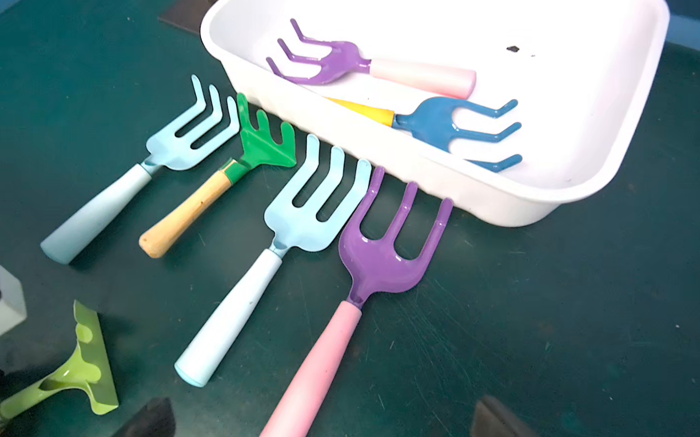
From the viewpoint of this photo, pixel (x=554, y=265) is 28.6 centimeters away.
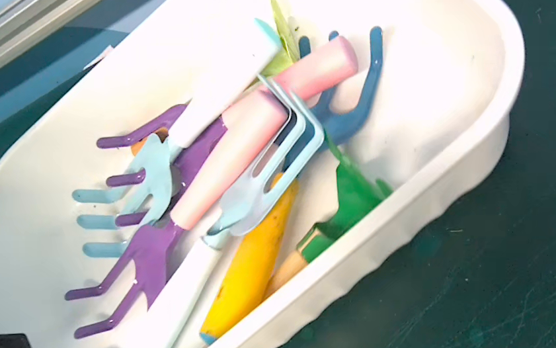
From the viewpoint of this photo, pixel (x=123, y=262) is 34.5 centimeters away.
